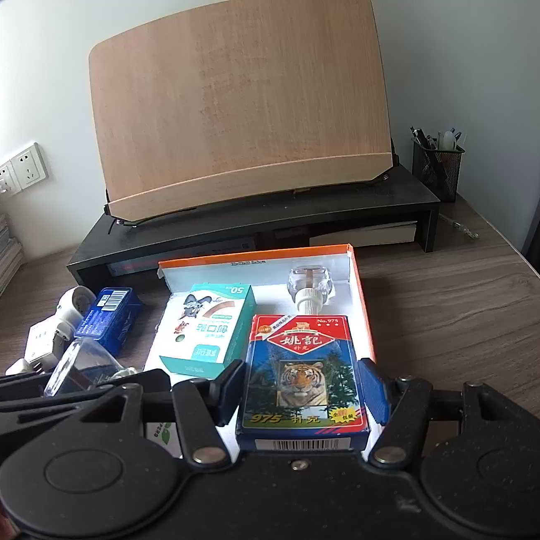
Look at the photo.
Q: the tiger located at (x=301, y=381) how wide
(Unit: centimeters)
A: Approximately 2.0 centimeters.
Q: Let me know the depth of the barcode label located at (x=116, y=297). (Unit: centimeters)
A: Approximately 34.0 centimeters.
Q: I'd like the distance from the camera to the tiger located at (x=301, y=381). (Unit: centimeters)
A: Approximately 13.2 centimeters.
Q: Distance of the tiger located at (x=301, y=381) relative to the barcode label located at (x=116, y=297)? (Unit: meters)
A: Approximately 0.313 meters.
